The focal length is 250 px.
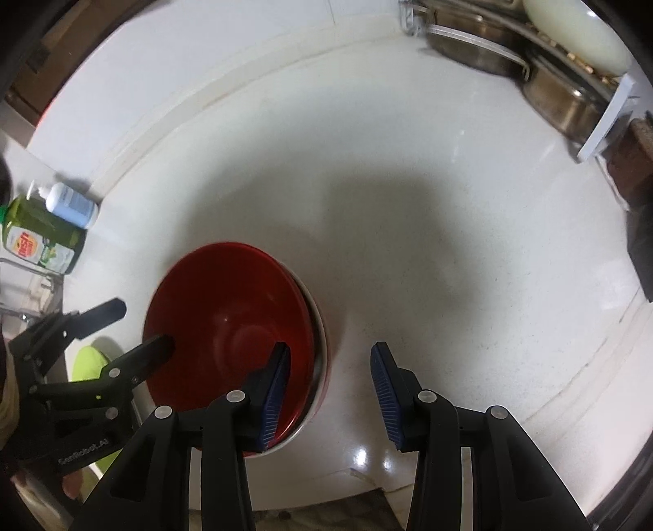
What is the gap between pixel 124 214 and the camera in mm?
287

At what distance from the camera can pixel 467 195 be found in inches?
7.36

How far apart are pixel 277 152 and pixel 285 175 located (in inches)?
1.48

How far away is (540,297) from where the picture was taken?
0.152m

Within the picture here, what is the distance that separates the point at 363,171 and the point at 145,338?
0.725 feet

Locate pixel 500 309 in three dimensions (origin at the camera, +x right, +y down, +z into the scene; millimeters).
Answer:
(130, 22, 159)

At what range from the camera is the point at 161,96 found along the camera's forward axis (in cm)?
25.5

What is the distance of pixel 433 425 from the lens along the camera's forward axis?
6.2 centimetres

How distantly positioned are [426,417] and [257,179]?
0.808ft

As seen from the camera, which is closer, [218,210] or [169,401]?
[169,401]

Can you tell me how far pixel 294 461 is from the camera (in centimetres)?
16.0

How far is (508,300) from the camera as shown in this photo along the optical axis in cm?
15.9

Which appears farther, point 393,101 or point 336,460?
point 393,101

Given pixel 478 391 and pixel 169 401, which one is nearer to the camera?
pixel 169 401

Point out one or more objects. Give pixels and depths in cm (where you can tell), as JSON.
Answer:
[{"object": "pale blue pump bottle", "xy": [72, 206]}, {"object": "white speckled countertop", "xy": [449, 228], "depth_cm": 18.3}, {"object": "green dish-soap bottle", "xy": [37, 241]}]

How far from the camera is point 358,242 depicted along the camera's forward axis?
19.5 centimetres

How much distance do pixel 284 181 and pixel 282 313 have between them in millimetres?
130

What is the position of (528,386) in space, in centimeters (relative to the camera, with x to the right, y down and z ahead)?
(15.6, 8.3, 13.8)
